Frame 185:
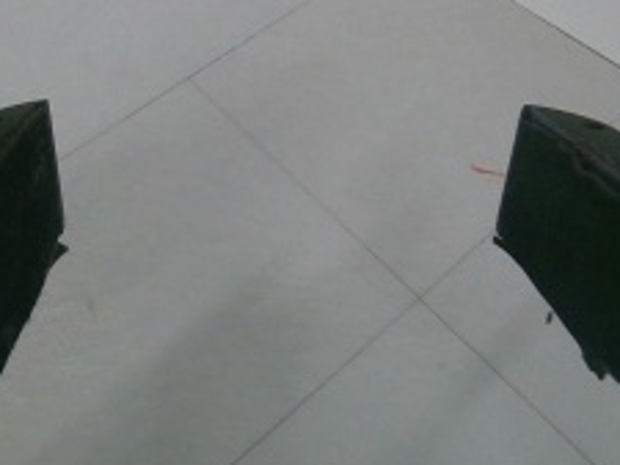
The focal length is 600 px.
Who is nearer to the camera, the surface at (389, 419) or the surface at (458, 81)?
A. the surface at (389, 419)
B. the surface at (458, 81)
A. the surface at (389, 419)
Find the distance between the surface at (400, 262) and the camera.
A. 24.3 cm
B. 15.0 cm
B. 15.0 cm
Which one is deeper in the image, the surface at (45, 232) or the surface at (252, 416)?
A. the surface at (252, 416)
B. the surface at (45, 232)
A. the surface at (252, 416)
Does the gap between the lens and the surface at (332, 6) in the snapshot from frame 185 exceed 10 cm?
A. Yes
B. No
A. Yes
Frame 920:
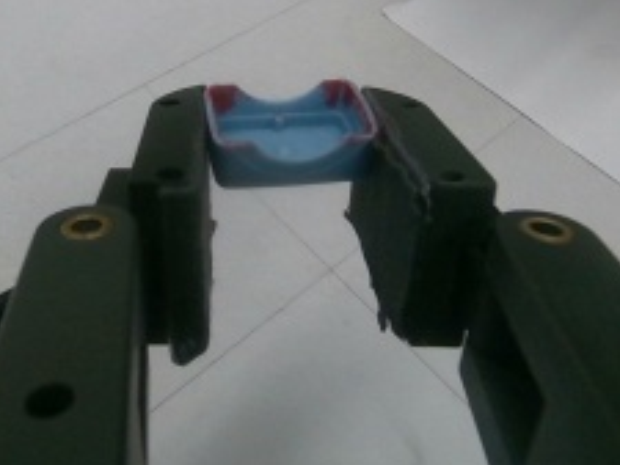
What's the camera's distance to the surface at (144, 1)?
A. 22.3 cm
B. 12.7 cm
A. 22.3 cm
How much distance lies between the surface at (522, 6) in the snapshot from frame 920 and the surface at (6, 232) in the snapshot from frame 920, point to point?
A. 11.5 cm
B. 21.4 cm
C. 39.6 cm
B. 21.4 cm
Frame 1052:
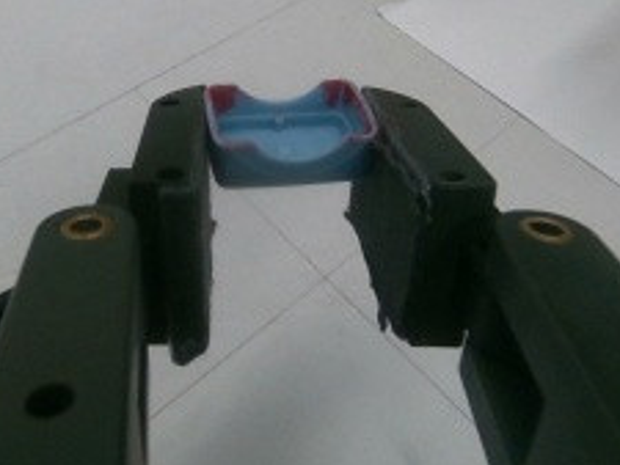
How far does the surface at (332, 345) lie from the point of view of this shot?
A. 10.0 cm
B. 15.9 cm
B. 15.9 cm
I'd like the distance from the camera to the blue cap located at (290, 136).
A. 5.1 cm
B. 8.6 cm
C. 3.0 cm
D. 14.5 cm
B. 8.6 cm
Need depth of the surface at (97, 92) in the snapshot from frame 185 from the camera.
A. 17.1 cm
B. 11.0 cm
A. 17.1 cm
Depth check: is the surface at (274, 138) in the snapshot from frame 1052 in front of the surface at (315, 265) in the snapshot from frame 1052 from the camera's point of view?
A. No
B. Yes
B. Yes
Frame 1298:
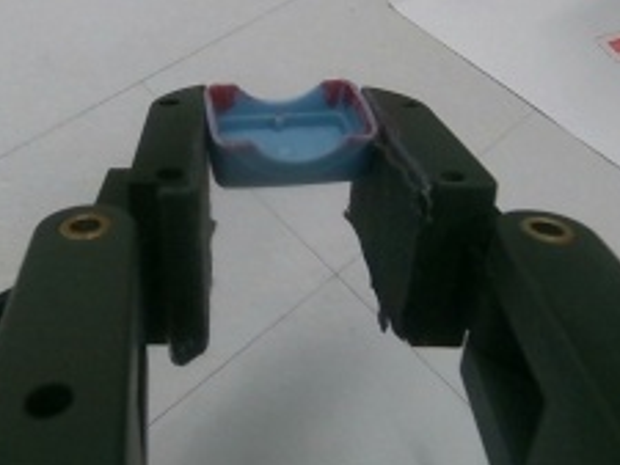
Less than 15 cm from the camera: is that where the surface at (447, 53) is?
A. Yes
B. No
B. No
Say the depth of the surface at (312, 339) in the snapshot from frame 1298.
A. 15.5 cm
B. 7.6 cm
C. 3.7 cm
A. 15.5 cm
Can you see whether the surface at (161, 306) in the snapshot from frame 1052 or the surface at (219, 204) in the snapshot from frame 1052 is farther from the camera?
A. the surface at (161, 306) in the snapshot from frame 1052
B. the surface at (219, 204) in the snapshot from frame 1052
B. the surface at (219, 204) in the snapshot from frame 1052
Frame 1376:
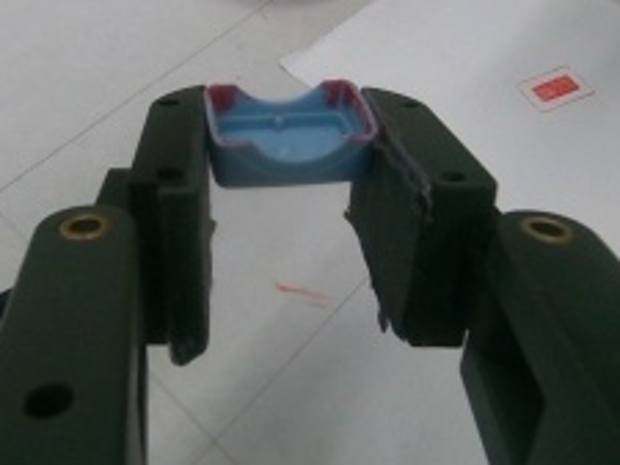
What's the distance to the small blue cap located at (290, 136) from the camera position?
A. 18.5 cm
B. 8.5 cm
B. 8.5 cm
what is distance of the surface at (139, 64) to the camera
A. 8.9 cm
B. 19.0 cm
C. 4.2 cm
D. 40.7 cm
B. 19.0 cm
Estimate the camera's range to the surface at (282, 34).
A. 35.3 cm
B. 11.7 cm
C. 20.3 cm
C. 20.3 cm
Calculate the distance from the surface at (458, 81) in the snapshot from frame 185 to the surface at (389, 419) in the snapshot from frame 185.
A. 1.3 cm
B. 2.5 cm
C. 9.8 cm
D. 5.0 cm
C. 9.8 cm
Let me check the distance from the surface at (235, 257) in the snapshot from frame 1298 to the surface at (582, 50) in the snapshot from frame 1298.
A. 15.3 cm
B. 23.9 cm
A. 15.3 cm
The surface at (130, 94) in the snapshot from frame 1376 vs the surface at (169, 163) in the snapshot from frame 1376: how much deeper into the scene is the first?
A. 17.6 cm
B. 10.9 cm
B. 10.9 cm
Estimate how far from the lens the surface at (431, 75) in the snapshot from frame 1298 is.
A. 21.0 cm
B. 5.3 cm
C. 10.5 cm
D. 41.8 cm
A. 21.0 cm
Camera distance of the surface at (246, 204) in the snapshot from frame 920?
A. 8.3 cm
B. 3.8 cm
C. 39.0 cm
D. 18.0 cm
D. 18.0 cm
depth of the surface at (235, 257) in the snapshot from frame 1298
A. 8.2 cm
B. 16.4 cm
B. 16.4 cm
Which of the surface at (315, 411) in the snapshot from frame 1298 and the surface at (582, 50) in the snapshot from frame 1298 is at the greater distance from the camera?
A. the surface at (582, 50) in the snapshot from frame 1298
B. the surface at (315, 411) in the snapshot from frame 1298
A. the surface at (582, 50) in the snapshot from frame 1298
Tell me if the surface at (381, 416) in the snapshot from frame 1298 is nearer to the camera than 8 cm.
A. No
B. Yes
A. No
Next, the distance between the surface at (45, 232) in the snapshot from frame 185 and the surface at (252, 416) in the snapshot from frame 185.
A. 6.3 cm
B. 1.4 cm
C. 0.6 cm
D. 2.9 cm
A. 6.3 cm
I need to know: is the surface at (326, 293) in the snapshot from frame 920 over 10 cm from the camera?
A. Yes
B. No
A. Yes
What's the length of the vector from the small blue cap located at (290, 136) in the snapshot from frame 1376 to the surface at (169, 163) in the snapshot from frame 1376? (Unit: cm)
1.9 cm
